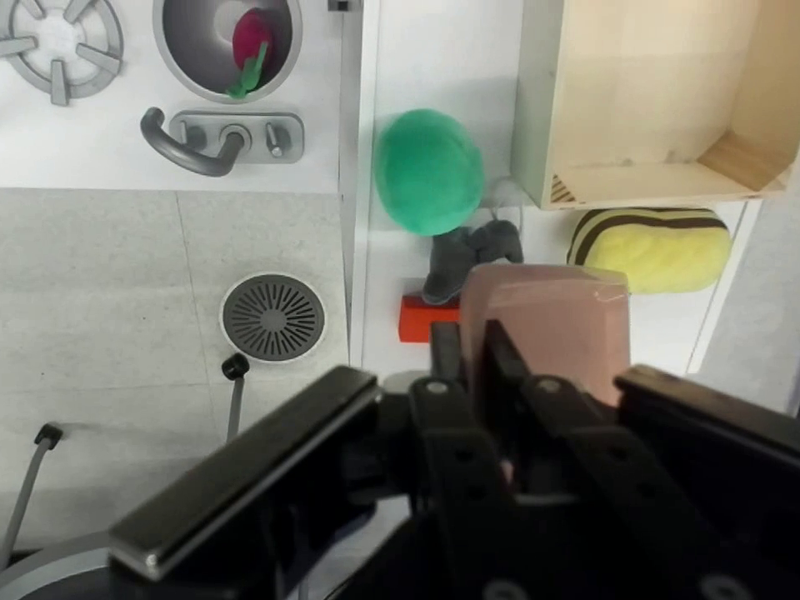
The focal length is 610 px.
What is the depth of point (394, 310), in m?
0.418
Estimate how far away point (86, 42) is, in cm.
68.1
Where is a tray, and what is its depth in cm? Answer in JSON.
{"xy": [552, 312], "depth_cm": 18.3}
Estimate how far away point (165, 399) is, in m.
1.519
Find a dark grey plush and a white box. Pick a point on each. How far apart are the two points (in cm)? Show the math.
Dark grey plush: at (452, 255), depth ≈ 37.4 cm
White box: at (444, 62), depth ≈ 34.1 cm
Offset in the image plane ≈ 10.6 cm
Depth offset = 37.4 - 34.1 = 3.3 cm
Total distance = √(offset in the image plane² + depth offset²) = √(10.6² + 3.3²) = 11.1 cm
